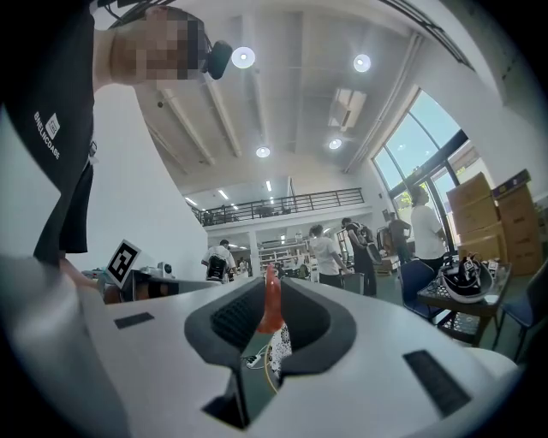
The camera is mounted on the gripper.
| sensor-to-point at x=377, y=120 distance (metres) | 3.03 |
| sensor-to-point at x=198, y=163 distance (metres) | 5.84 |
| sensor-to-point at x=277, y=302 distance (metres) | 0.10 |
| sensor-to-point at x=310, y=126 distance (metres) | 4.54 |
